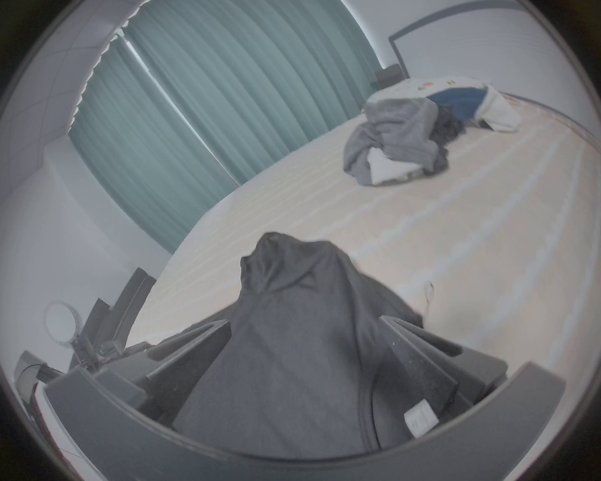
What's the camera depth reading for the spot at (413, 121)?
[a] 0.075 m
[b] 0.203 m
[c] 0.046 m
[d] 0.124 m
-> [b]
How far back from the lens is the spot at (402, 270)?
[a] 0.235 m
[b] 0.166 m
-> [b]
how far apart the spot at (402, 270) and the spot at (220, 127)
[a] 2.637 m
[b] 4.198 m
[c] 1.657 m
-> [c]
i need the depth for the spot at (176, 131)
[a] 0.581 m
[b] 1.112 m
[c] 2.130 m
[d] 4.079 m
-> [b]
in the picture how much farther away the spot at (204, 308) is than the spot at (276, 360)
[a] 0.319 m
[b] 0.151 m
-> [b]
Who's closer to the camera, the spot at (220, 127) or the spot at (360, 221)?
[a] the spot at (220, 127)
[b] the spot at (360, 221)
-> [b]
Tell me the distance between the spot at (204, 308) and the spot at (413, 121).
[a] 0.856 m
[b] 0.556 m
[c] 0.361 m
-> [b]
